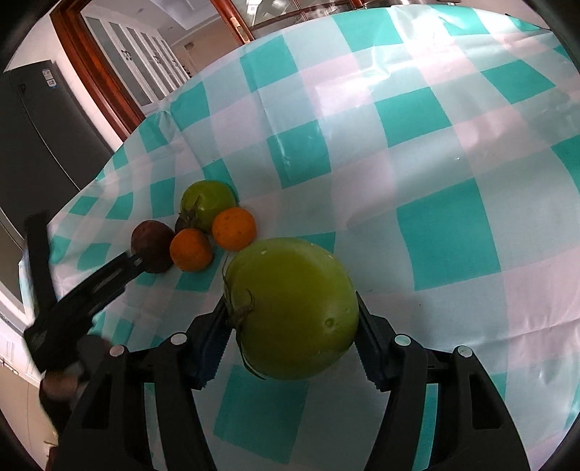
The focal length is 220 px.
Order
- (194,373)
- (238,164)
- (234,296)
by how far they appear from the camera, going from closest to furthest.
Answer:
(194,373), (234,296), (238,164)

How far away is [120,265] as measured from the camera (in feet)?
0.44

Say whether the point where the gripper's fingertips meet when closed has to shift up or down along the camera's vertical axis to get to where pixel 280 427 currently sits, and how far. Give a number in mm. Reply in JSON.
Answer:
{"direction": "down", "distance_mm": 68}

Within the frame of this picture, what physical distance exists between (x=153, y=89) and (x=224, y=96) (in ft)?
5.95

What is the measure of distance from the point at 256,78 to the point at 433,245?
22.0 cm

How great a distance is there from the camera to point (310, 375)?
8.5cm

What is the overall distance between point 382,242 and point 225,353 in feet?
0.44

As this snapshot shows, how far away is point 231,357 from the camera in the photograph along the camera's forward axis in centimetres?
13.5

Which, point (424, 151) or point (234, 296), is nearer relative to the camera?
point (234, 296)

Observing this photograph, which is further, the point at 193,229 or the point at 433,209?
the point at 193,229

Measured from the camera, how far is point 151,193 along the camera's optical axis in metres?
0.30

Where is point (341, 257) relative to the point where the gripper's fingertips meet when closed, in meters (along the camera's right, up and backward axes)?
(0.034, 0.024, -0.024)

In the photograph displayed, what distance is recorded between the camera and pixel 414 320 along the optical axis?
103mm

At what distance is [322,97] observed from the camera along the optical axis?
174 mm

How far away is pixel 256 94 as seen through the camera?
191mm

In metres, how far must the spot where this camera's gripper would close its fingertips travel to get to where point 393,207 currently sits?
0.09

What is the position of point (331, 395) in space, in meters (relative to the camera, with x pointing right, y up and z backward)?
(0.021, -0.082, -0.096)

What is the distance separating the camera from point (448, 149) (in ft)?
0.37

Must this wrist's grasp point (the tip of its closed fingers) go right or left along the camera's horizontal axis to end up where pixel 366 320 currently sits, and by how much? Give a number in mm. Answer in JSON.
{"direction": "right", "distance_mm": 32}

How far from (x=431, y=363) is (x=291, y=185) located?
18.9 centimetres

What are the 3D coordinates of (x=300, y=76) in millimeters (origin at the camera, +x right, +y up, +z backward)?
(9, 156, -171)

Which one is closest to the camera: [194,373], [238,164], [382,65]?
[194,373]

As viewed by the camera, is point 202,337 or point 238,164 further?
point 238,164

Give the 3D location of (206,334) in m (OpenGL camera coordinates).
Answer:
(-0.034, -0.037, -0.078)

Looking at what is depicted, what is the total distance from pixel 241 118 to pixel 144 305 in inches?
9.56

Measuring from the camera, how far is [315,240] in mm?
174

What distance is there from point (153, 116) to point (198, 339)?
0.31 m
